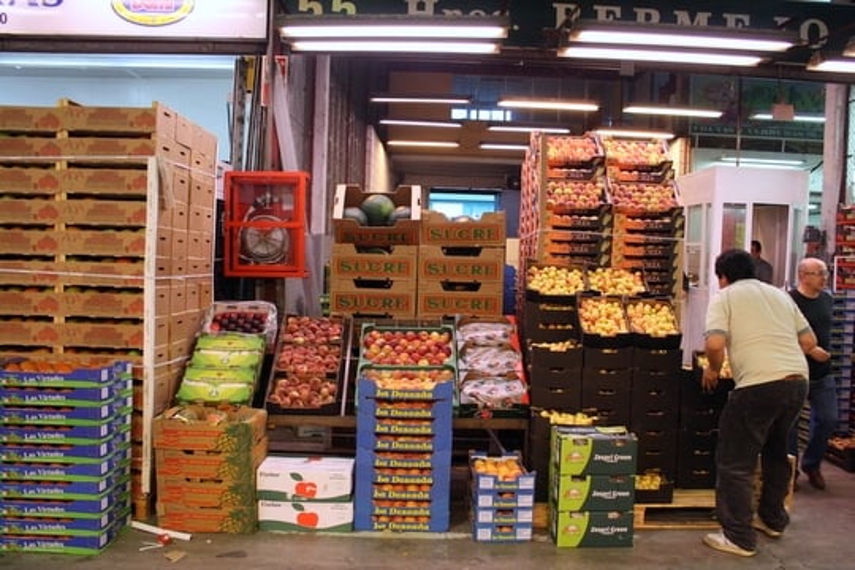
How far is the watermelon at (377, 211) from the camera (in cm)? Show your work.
Endpoints: (360, 208), (395, 208)
Real size ≈ 29.6 cm
Size in the image = 395 − 360 = 35 px
Focal length ≈ 740 px
Depth = focal length × real size / size in the image = 740 × 29.6 / 35 = 625.8 cm
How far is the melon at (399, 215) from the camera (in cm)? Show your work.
Endpoints: (388, 217), (411, 211)
Real size ≈ 20.3 cm
Size in the image = √((411 − 388)² + (217 − 211)²) = 24 px
Depth = focal length × real size / size in the image = 740 × 20.3 / 24 = 625.9 cm
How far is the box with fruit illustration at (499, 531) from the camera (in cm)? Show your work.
Endpoints: (472, 532), (532, 532)
Real size ≈ 37.5 cm
Size in the image = 532 − 472 = 60 px
Depth = focal length × real size / size in the image = 740 × 37.5 / 60 = 462.5 cm
